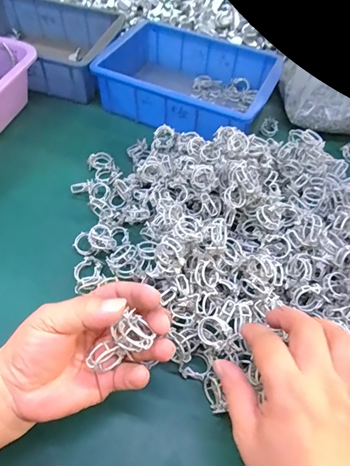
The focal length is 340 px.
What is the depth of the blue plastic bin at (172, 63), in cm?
53.4
